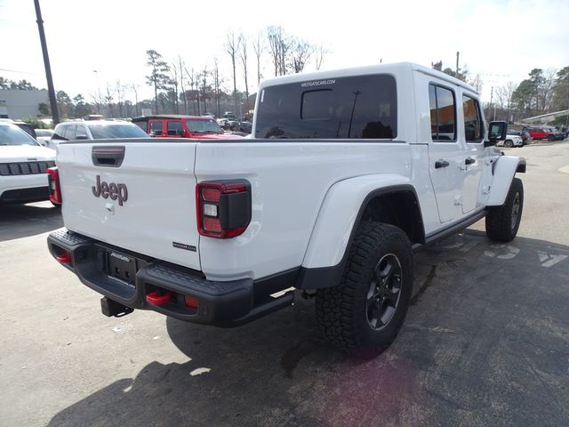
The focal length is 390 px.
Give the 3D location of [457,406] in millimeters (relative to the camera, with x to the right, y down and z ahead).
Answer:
(994, 1112, 2262)

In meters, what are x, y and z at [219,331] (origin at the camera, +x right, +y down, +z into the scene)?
(-0.53, 0.96, 3.21)

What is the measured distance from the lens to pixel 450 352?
2820mm

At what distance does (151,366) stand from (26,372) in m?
0.83

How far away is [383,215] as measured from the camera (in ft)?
10.6

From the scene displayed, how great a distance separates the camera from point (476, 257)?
16.3ft

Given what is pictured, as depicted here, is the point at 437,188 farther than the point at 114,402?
Yes

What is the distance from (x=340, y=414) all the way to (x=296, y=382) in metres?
0.39

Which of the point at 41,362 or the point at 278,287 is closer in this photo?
the point at 278,287

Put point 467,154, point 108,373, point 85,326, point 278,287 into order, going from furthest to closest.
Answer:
point 467,154 → point 85,326 → point 108,373 → point 278,287

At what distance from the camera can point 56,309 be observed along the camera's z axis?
359cm

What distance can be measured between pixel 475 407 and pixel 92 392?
2289 millimetres

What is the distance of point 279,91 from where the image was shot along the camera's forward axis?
396 centimetres

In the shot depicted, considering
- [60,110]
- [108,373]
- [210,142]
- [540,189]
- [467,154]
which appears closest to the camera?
[210,142]

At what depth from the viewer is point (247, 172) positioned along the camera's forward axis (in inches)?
74.0

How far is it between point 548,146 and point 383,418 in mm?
42202

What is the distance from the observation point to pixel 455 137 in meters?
3.90

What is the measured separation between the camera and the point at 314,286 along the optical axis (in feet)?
7.38

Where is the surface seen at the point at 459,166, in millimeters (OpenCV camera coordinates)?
(1730, -462, 3895)

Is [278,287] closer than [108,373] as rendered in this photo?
Yes

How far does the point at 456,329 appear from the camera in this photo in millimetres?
3158

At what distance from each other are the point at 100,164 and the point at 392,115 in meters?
2.24

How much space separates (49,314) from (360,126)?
3210mm
